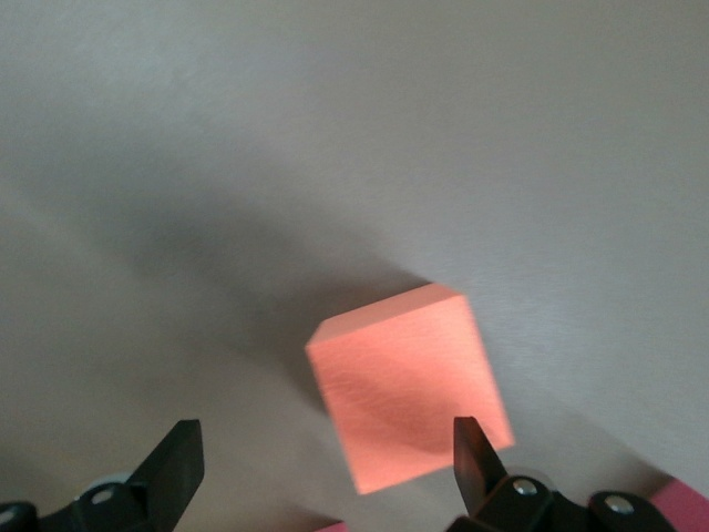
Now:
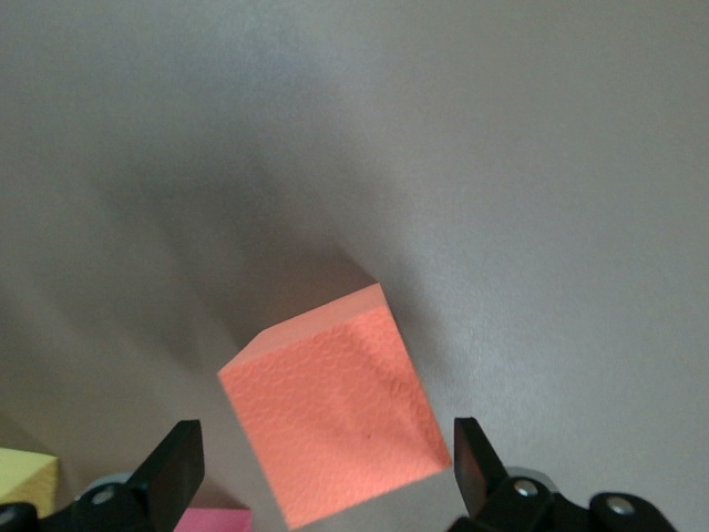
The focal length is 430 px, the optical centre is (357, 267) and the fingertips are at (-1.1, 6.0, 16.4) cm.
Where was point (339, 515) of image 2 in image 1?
[415, 481]
